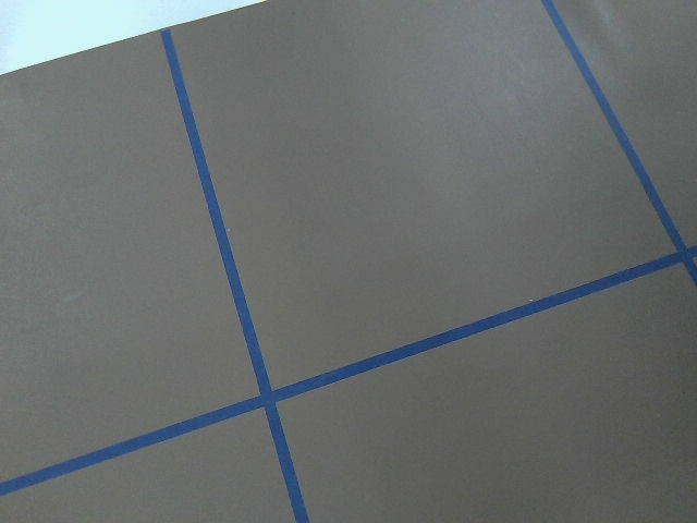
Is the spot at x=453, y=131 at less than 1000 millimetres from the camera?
Yes
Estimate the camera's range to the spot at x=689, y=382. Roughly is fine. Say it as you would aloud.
Four hundred thirty-eight millimetres
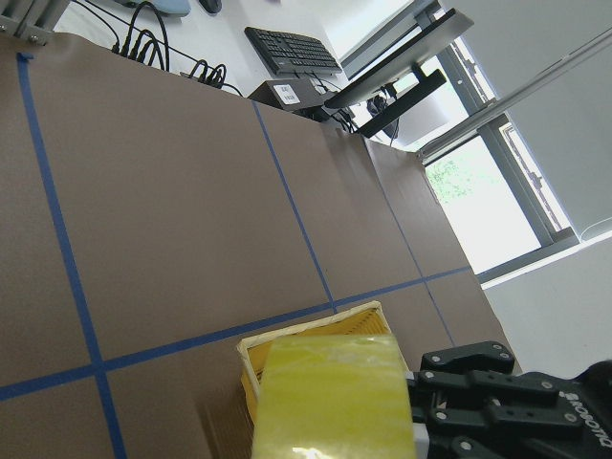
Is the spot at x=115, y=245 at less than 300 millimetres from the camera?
No
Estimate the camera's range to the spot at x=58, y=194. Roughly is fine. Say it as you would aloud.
Four hundred forty-six millimetres
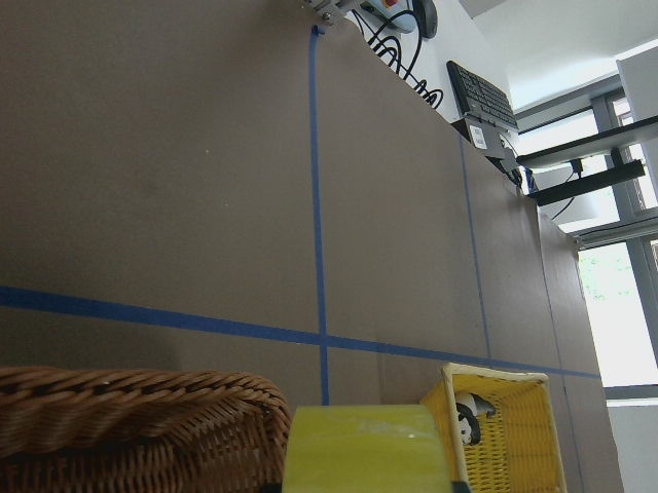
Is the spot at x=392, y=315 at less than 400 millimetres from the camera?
No
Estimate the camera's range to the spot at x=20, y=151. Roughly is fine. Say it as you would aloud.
Two hundred sixty-five millimetres
